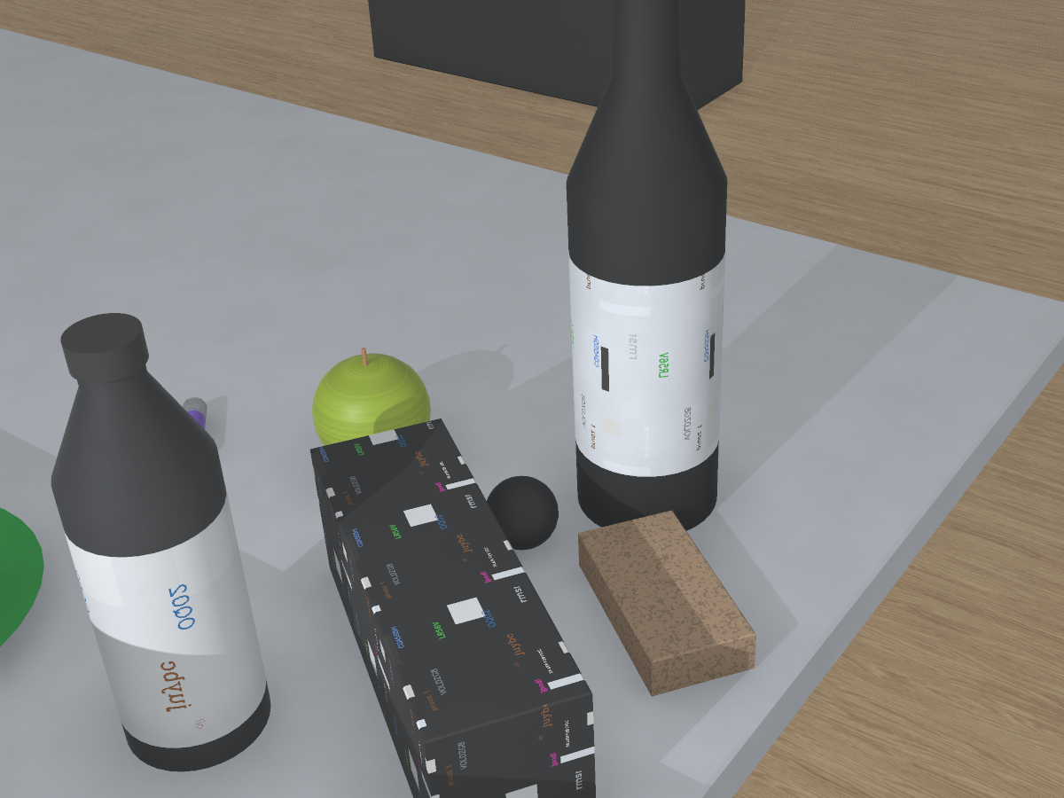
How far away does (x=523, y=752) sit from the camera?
0.531 m

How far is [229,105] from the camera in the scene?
50.32 inches

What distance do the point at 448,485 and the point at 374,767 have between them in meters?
0.130

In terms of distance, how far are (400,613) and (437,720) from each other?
6.3 cm

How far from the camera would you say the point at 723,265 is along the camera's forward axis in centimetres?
66.3

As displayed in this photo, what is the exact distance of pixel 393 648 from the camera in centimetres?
55.2

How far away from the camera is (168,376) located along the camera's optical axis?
0.881 meters

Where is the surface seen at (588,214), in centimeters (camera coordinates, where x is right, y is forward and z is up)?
(2.6, 63.4, 8.5)

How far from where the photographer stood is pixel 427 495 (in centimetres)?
63.6

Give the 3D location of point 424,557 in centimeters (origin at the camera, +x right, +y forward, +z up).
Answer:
(-4.7, 59.9, -6.9)

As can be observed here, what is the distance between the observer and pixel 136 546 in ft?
1.753

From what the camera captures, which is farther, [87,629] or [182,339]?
[182,339]

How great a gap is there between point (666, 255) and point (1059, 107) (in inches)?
103.43

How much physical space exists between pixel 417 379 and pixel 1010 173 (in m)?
2.216

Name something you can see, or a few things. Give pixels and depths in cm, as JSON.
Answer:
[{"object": "ball", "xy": [524, 511], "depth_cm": 69.5}]

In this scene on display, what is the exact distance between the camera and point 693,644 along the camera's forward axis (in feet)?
2.043

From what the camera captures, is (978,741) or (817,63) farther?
(817,63)

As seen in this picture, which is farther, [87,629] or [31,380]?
[31,380]
